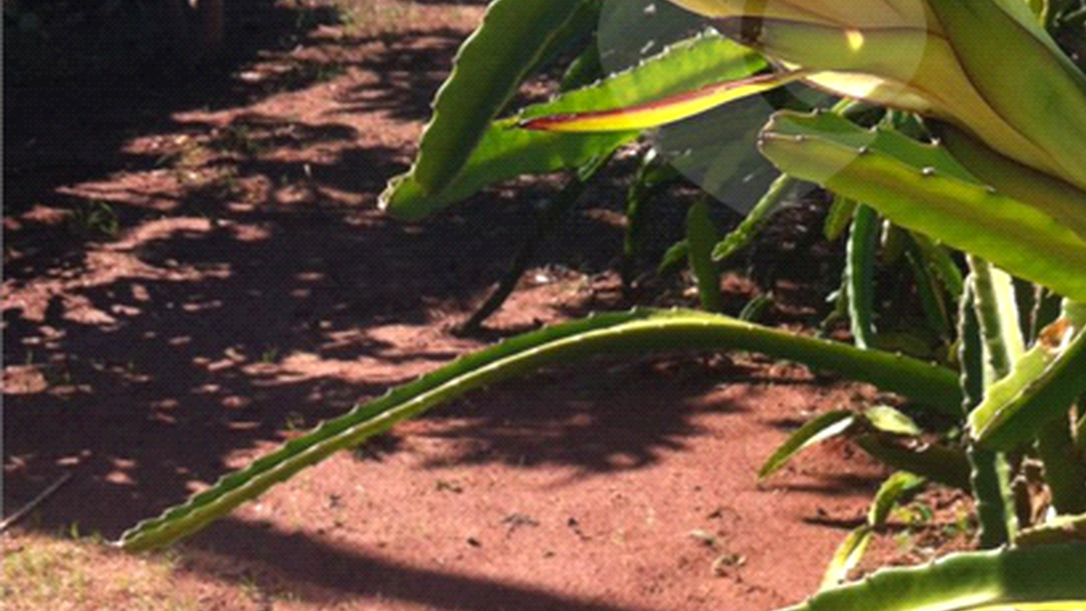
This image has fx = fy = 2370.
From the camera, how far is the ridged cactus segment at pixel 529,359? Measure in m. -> 1.350
